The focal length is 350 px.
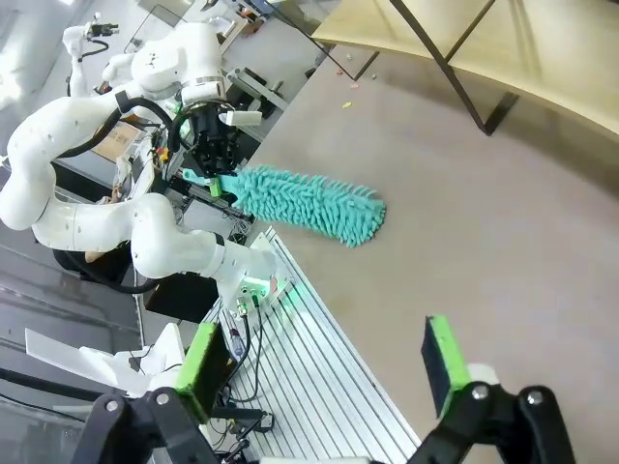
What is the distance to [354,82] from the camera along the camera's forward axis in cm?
78.7

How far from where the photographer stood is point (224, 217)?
2.414m

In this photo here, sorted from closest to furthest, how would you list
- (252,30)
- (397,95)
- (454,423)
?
(454,423)
(397,95)
(252,30)

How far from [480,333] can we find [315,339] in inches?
17.56

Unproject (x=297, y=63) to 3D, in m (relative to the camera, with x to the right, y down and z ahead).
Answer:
(-0.109, -1.506, 2.757)

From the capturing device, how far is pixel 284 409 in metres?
0.769

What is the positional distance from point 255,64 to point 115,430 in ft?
12.938

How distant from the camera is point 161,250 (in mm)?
702

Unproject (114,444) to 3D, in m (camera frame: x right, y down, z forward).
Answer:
(-0.054, 0.057, 0.074)

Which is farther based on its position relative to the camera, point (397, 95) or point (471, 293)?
point (397, 95)

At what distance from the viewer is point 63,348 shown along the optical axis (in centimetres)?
75.6

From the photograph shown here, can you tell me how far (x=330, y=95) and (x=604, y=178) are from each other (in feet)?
2.190

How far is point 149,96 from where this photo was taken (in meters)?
0.644

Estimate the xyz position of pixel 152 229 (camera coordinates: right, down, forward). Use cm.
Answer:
(-34.0, -1.9, 70.2)

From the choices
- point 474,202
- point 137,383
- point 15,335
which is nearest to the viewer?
point 474,202

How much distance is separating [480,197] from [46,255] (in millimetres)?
4014

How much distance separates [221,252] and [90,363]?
1.571 ft

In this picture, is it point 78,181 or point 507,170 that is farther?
point 78,181

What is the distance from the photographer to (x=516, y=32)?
324mm

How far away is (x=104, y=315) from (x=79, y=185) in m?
1.546

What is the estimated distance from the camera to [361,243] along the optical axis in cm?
60.2

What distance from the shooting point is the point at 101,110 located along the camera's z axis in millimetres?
604
